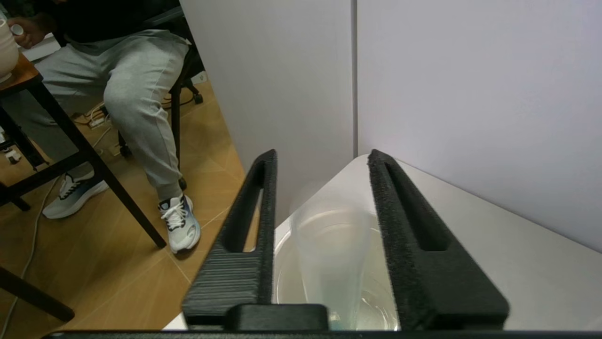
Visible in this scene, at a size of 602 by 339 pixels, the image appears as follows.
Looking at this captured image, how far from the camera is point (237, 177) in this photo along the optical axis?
1490mm

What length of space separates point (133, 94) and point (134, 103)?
32mm

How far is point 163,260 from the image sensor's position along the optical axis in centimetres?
117.7

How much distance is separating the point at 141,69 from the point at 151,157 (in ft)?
0.99

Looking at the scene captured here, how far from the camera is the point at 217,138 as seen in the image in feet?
5.78

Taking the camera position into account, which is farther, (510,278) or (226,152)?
(226,152)

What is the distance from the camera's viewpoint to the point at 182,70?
130.0cm

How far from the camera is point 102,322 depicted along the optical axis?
1.03m

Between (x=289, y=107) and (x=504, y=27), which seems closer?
(x=504, y=27)

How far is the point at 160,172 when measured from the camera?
1.13 m

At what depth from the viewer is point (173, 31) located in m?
1.19

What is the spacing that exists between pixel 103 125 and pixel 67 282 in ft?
4.10

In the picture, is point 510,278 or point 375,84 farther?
point 375,84

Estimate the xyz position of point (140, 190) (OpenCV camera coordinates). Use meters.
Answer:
(-0.794, 0.117, 1.522)

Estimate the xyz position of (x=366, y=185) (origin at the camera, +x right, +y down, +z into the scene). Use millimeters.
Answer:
(67, 18, 300)

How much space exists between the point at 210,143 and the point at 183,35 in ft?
2.11

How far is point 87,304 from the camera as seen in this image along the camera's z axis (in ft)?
3.60
